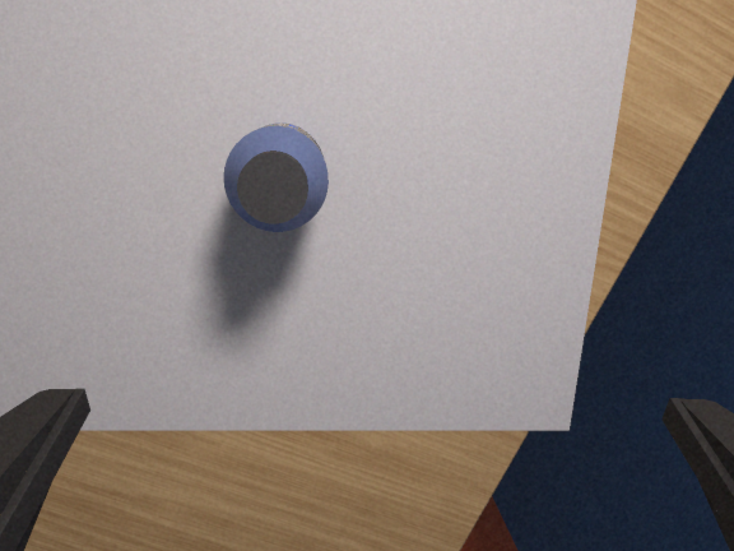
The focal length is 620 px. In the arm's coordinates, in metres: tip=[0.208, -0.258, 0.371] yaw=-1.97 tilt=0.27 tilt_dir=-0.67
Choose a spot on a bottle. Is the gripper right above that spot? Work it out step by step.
Bottle: at (277, 177)
Spot straight below the gripper: (325, 185)
Gap right in the image ~ -0.023 m
Gap up in the image ~ 0.015 m
Image right, in the arm's axes = (cos(yaw), sin(yaw)) = (cos(-1.97), sin(-1.97)) = (-0.389, -0.921)
Image up, in the arm's axes = (-sin(yaw), cos(yaw)) = (0.921, -0.389)
Move = gap right * image right + gap up * image up = -0.023 * (-0.389, -0.921) + 0.015 * (0.921, -0.389) = (0.023, 0.015) m
Target = tip + move = (0.208, -0.258) + (0.023, 0.015) = (0.231, -0.243) m
Length of the move = sqrt(0.023**2 + 0.015**2) = 0.027 m
Lined up (within 0.02 m)? 0.027 >= 0.02, so no
